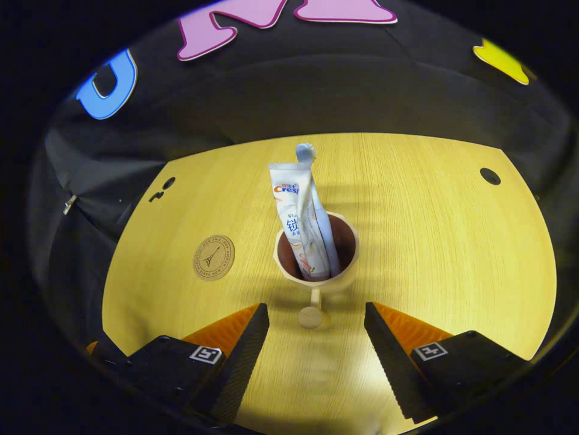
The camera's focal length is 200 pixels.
### farther from camera: the toothbrush near (x=321, y=223) or the beige cup near (x=347, y=270)?
toothbrush

### Could you estimate how far the white toothpaste tube near (x=297, y=217) is from the camera in cm?
16.2

### what is distance of the wooden desktop near (x=438, y=241) to the camera
Answer in cm.
21.2

### Which of pixel (x=216, y=195) and pixel (x=204, y=275) is at the greater distance from the camera?
pixel (x=216, y=195)

